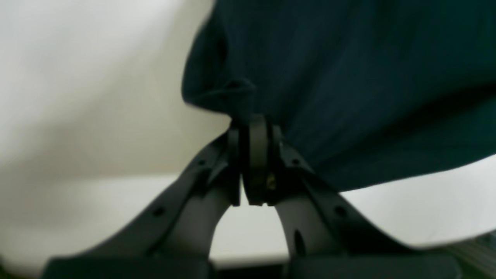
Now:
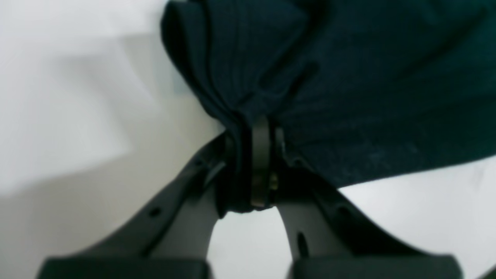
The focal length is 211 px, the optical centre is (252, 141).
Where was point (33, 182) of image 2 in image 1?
[151, 142]
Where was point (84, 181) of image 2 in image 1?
[177, 144]
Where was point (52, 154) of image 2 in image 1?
[163, 128]
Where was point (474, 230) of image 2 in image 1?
[408, 198]
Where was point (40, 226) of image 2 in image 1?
[152, 166]
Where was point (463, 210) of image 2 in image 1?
[401, 184]
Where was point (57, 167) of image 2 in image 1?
[164, 135]
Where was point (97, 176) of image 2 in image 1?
[184, 142]
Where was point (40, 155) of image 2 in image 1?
[156, 128]
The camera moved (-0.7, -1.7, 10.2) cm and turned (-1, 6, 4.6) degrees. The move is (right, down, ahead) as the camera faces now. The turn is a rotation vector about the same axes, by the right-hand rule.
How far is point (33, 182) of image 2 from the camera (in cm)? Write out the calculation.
Same point in image 1: (151, 142)
Lens distortion: small
With the camera's turn undone = (151, 142) rotated by (1, -6, -4.6) degrees = (123, 148)
Parallax in x = 123 − 33 = 90 px
Pixels from centre = 123 − 252 = -129 px
Depth = (focal length × move right − pixels from centre × move ahead) / parallax = (211 × (-0.7) − (-129) × 10.2) / 90 = (-147.7 − (-1315.8)) / 90 = 1168.1 / 90 = 13.0 cm
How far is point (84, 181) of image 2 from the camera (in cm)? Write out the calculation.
Same point in image 1: (177, 144)
Lens distortion: small
With the camera's turn undone = (177, 144) rotated by (1, -6, -4.6) degrees = (151, 148)
Parallax in x = 151 − 84 = 67 px
Pixels from centre = 151 − 252 = -101 px
Depth = (focal length × move right − pixels from centre × move ahead) / parallax = (211 × (-0.7) − (-101) × 10.2) / 67 = (-147.7 − (-1030.2)) / 67 = 882.5 / 67 = 13.2 cm
